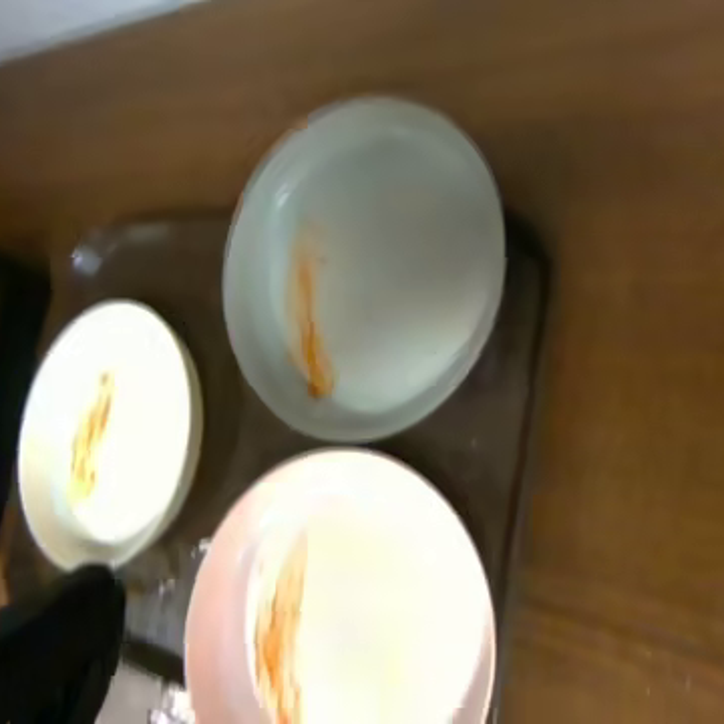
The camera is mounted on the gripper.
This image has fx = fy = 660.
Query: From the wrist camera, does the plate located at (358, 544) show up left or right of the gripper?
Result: Left.
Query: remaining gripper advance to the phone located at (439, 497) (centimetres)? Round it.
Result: Not in frame.
